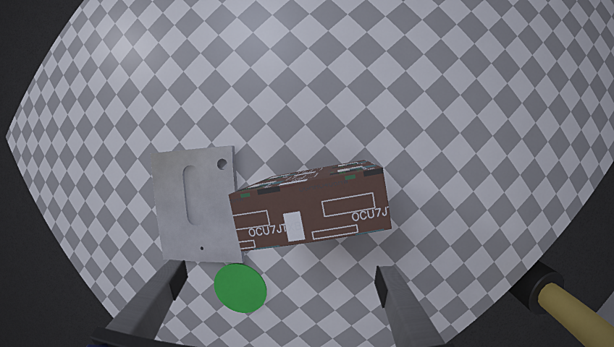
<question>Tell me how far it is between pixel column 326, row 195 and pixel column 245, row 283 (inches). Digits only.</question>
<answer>11.6</answer>
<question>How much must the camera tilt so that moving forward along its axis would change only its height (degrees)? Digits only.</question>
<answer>8</answer>
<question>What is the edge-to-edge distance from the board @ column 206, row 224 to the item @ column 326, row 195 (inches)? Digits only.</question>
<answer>2.3</answer>
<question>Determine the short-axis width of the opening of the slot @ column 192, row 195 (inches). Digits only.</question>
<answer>1.2</answer>
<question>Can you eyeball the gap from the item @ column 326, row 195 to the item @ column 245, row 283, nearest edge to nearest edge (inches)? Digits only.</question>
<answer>4.2</answer>
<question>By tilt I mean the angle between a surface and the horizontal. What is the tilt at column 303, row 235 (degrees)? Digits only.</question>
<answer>0</answer>
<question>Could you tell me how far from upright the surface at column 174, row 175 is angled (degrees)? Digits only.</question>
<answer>90</answer>
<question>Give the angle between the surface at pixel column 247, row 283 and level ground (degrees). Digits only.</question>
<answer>0</answer>
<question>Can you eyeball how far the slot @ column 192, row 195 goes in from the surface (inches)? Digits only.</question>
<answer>0.2</answer>
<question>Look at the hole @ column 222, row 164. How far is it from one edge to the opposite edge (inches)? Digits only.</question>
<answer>0.7</answer>
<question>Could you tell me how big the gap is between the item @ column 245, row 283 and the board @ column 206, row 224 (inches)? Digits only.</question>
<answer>0.2</answer>
